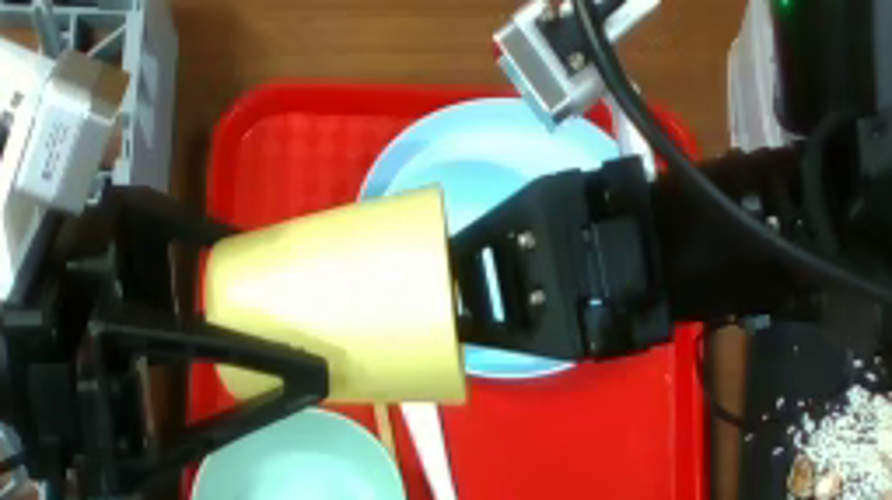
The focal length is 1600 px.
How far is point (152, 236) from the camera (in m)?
0.582
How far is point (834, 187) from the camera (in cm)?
54.4
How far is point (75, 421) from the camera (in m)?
0.502
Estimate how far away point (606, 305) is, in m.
0.535
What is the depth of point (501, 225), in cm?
56.8
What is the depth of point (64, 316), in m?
0.542
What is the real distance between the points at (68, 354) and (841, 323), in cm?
25.8
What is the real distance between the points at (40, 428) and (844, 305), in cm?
26.2
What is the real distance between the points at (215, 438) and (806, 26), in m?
0.236
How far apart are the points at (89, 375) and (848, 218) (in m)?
0.251
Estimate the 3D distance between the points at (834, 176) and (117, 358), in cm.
25.2
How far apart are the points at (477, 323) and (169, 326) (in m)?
0.128
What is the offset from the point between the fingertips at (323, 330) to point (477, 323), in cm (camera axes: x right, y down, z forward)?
5.5, -0.4, 2.3
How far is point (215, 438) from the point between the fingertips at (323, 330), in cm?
6.2
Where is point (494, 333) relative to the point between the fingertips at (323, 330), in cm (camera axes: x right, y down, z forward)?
6.1, 0.0, 2.0
